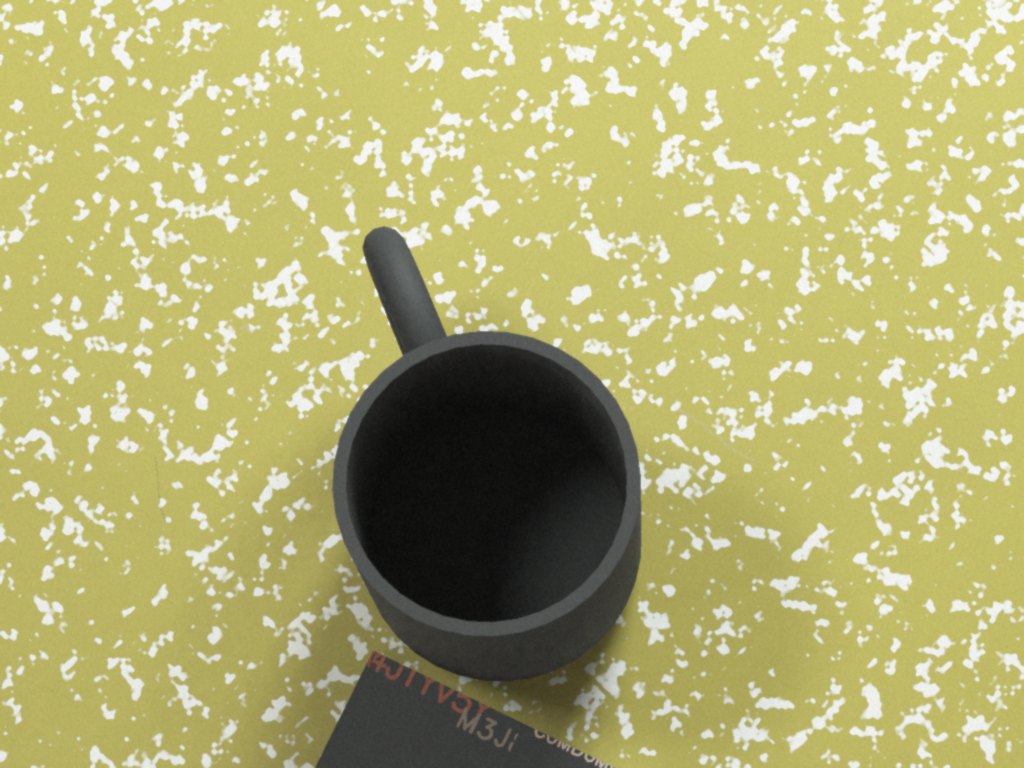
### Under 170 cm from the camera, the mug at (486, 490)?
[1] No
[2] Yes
[2]

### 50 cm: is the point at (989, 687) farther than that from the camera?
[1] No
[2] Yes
[2]

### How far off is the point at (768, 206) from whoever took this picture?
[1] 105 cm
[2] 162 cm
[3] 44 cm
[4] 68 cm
[1]

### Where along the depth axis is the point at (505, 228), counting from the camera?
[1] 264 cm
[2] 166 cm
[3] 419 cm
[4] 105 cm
[4]

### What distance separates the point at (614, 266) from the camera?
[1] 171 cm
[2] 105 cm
[2]

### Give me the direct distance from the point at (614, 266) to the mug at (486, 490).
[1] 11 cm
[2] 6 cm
[2]

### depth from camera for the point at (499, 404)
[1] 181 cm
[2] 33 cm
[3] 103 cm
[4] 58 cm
[3]

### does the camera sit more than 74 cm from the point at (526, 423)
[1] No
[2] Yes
[2]

